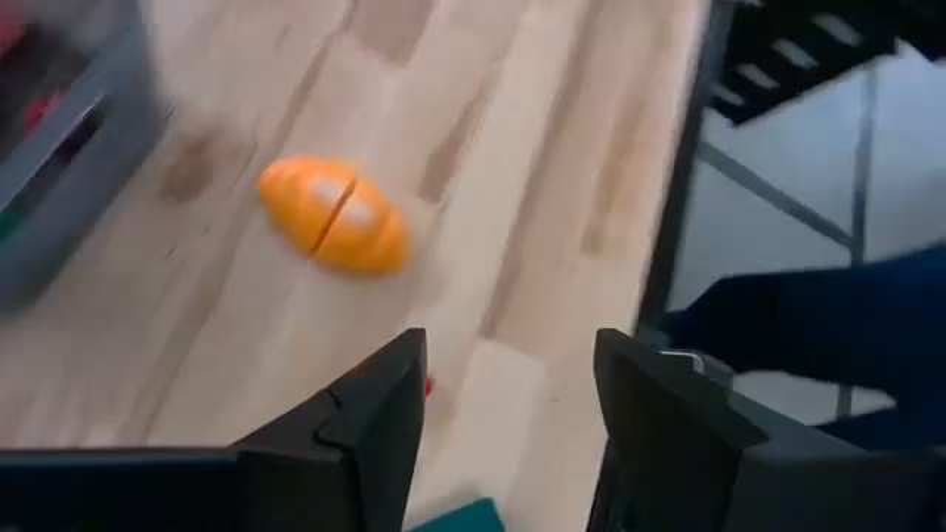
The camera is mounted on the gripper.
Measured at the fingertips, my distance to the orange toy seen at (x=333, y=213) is 12.7 centimeters.
